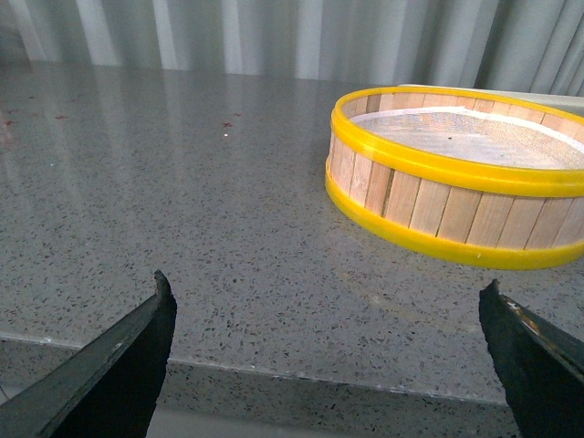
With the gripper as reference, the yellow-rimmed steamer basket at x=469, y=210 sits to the right.
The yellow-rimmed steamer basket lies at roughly nine inches from the camera.
